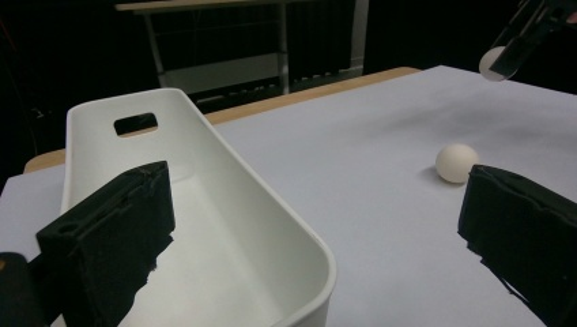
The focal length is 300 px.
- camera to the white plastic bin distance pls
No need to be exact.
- 24 cm
